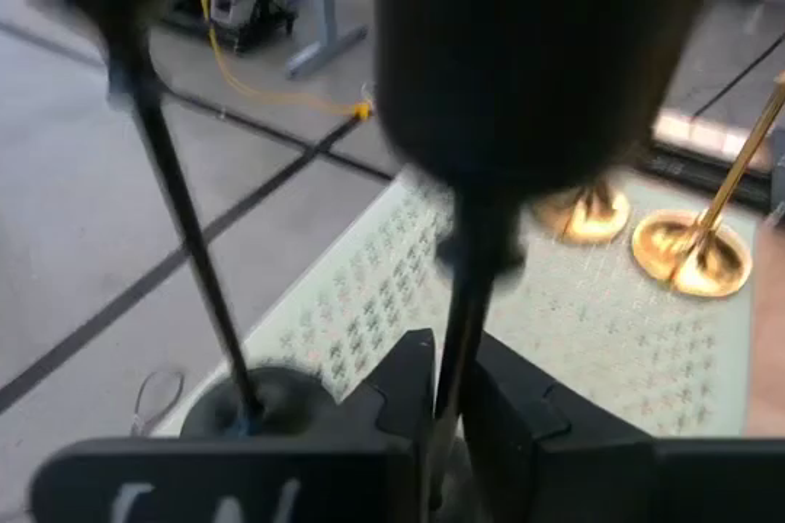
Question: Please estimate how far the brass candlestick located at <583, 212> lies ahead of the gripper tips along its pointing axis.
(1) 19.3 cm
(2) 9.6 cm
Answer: (1)

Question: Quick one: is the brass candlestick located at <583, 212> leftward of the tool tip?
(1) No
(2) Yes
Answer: (1)

